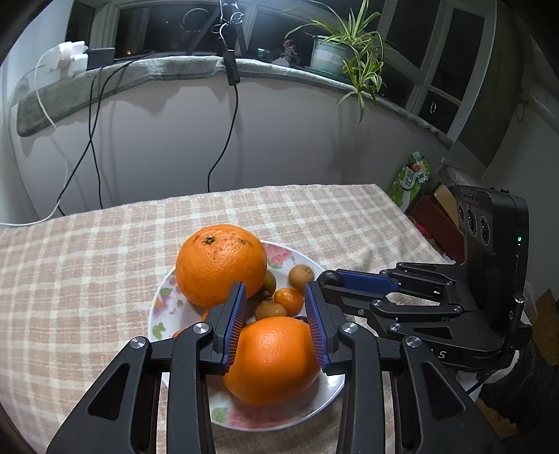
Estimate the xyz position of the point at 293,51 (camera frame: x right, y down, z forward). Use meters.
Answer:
(0.095, -0.929, 0.815)

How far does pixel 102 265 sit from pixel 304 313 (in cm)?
23.2

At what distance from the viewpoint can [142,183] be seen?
387 millimetres

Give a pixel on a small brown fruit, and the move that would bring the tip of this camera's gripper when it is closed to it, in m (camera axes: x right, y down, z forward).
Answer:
[300, 275], offset (0.023, 0.005, 0.066)

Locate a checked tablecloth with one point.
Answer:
(87, 262)

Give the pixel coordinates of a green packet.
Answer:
(410, 174)

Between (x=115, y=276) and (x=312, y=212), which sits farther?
(x=312, y=212)

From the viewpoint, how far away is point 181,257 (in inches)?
5.77

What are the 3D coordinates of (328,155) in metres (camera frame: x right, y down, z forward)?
(0.147, -0.212, 0.556)

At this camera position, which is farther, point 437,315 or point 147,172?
point 147,172

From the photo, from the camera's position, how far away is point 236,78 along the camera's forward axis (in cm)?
28.5

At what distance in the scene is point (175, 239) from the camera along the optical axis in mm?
240

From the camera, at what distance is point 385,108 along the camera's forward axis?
48.8 centimetres

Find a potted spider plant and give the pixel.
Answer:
(349,52)

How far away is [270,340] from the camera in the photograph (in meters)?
0.123

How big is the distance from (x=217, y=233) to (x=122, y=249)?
15.0 cm

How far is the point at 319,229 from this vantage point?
310 mm

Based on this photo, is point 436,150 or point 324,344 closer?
point 324,344

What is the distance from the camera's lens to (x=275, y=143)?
0.465 m

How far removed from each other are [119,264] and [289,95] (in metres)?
0.424

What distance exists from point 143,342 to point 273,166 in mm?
495

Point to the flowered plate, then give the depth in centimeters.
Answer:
(325, 395), 12.9 centimeters
